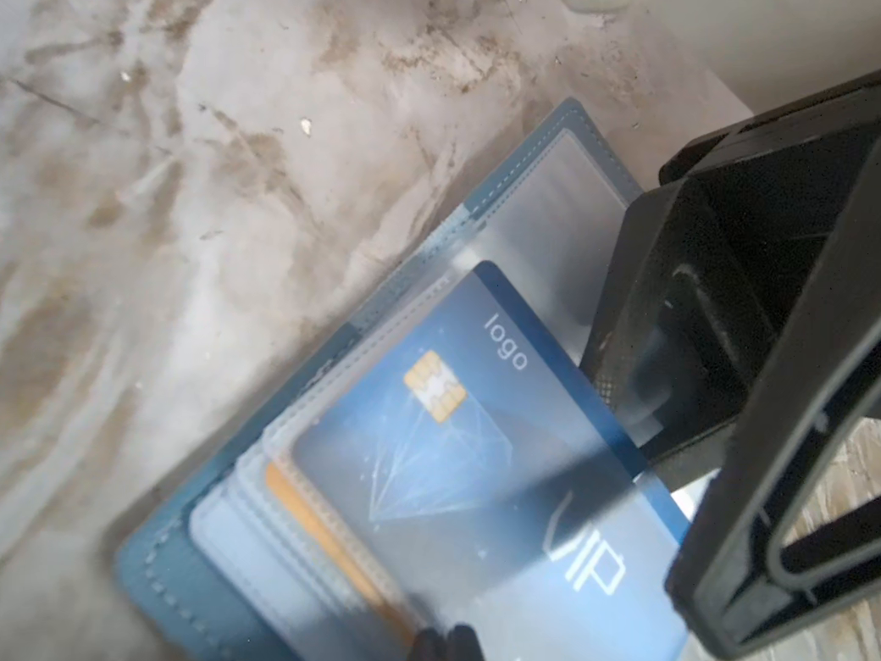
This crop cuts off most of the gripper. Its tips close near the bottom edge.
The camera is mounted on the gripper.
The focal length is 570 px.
The card holder at column 185, row 597 sits on which side of the fingers, left or right? Use a full sentence.
Relative to my fingers, the card holder at column 185, row 597 is on my left.
camera to the card holder at column 185, row 597 distance pls
(Unit: cm) Use a full sentence.
Along the camera's viewing axis, the card holder at column 185, row 597 is 8.2cm out.
